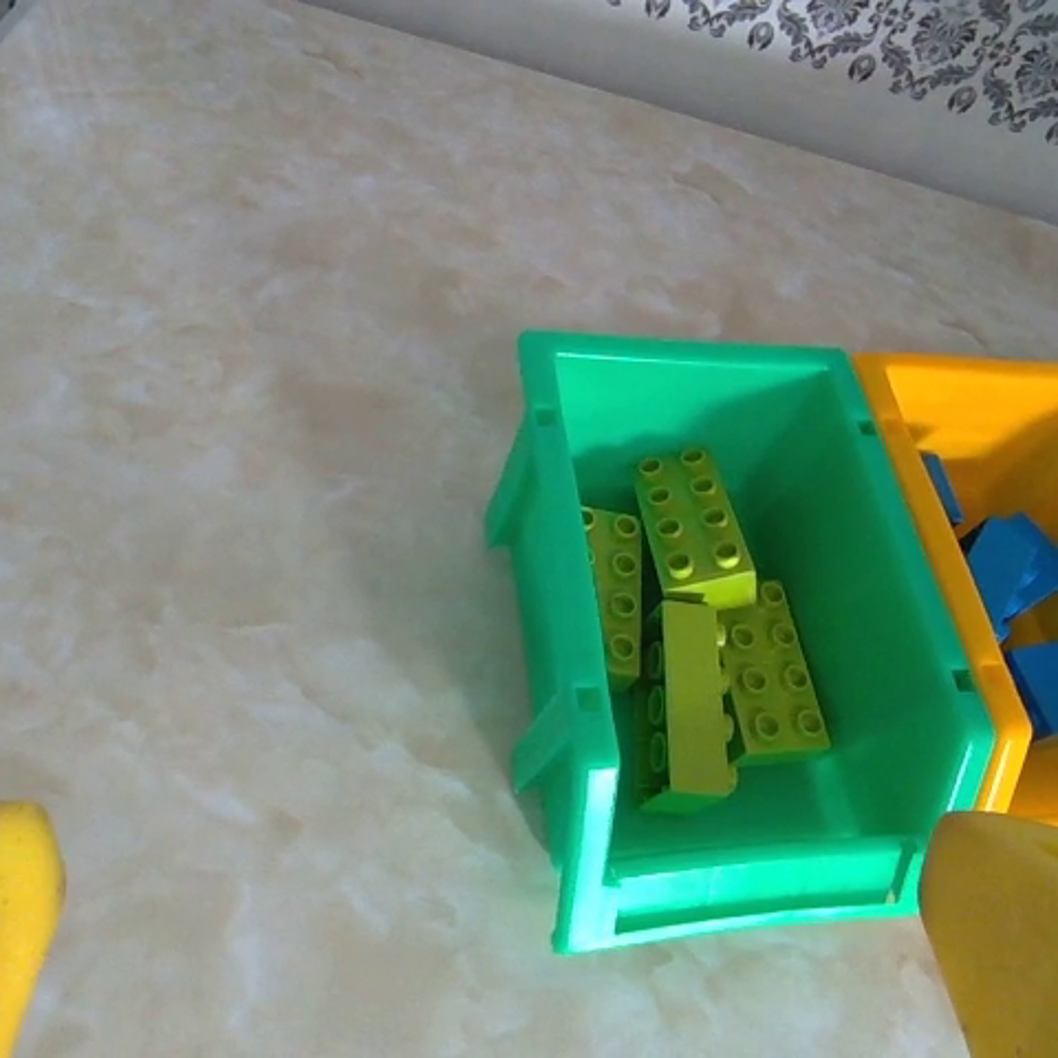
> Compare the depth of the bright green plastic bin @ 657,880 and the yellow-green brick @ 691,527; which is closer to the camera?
Closer: the bright green plastic bin
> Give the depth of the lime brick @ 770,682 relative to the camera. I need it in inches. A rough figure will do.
I'd estimate 12 inches.
